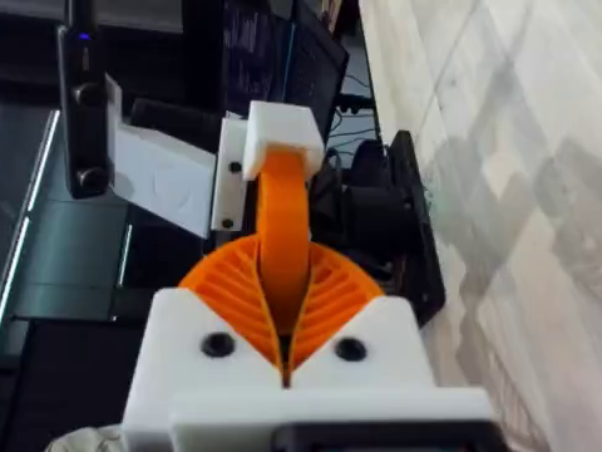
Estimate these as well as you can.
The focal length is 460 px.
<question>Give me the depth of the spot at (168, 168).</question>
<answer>Roughly 309 mm.</answer>
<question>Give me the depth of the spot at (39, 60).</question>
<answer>Roughly 2821 mm.</answer>
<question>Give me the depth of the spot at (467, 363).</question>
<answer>Roughly 348 mm.</answer>
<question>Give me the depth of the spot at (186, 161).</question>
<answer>Roughly 301 mm.</answer>
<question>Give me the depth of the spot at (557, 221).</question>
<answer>Roughly 267 mm.</answer>
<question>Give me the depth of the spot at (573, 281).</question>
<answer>Roughly 252 mm.</answer>
